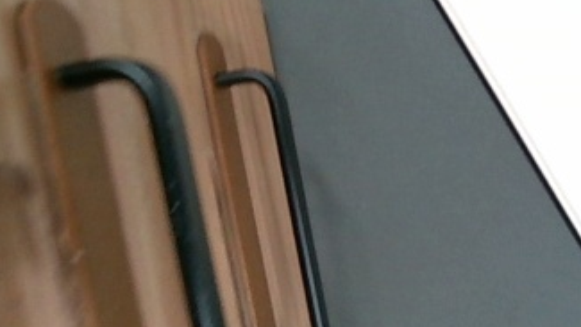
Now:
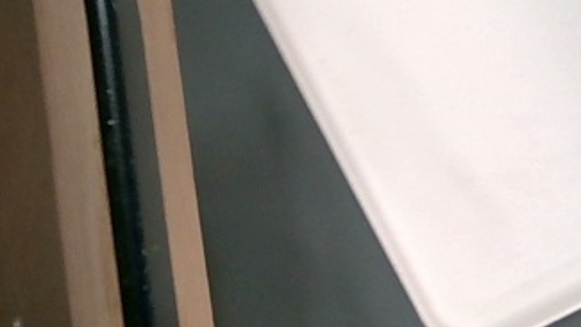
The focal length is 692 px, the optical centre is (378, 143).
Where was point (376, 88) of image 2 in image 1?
[543, 59]
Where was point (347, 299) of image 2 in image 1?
[523, 248]
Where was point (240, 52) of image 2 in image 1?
[413, 31]
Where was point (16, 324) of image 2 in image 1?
moved
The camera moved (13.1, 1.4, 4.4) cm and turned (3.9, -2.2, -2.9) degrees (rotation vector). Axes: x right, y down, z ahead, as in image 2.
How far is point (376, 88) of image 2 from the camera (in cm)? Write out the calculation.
Same point in image 1: (543, 59)
Lens distortion: small
Corrected for the turn = (543, 59) rotated by (-3.9, 2.2, 2.9) degrees = (573, 115)
Shift in x = 573 − 376 = 197 px
Pixels from centre = 573 − 378 = 195 px
Depth = (focal length × move right − pixels from centre × move ahead) ÷ shift = (692 × 13.1 − 195 × 4.4) ÷ 197 = (9065.2 − 858) ÷ 197 = 8207.2 ÷ 197 = 41.7 cm
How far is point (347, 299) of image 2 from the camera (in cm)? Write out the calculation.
Same point in image 1: (523, 248)
Lens distortion: small
Corrected for the turn = (523, 248) rotated by (-3.9, 2.2, 2.9) degrees = (546, 306)
Shift in x = 546 − 347 = 199 px
Pixels from centre = 546 − 378 = 168 px
Depth = (focal length × move right − pixels from centre × move ahead) ÷ shift = (692 × 13.1 − 168 × 4.4) ÷ 199 = (9065.2 − 739.2) ÷ 199 = 8326 ÷ 199 = 41.8 cm
